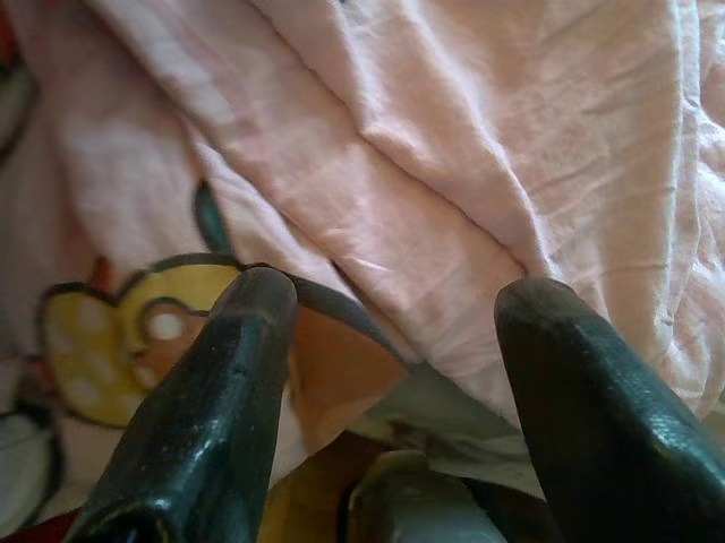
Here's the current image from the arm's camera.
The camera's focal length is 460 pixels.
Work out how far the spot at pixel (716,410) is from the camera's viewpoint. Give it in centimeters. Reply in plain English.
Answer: I'd say 23.1 centimeters.
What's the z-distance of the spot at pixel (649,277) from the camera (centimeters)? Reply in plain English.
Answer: Somewhere near 19.5 centimeters.
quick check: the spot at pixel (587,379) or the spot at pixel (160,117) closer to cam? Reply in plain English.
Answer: The spot at pixel (587,379) sits closer.
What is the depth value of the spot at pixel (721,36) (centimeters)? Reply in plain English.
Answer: About 24.6 centimeters from the camera.
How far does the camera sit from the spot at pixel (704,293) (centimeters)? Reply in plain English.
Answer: 21.4 centimeters, roughly.
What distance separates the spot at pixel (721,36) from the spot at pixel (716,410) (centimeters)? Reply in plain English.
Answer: Just about 20.1 centimeters.
